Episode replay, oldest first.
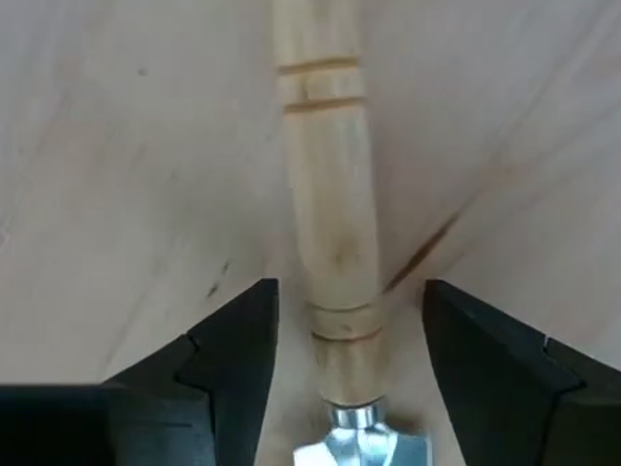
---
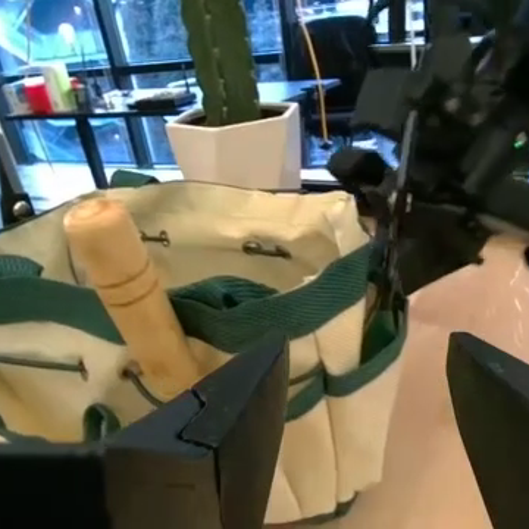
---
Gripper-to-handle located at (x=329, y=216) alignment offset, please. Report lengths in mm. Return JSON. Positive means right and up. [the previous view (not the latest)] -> {"right_mm": -5, "up_mm": 22}
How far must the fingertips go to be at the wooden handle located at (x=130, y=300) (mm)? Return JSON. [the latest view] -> {"answer_mm": 73}
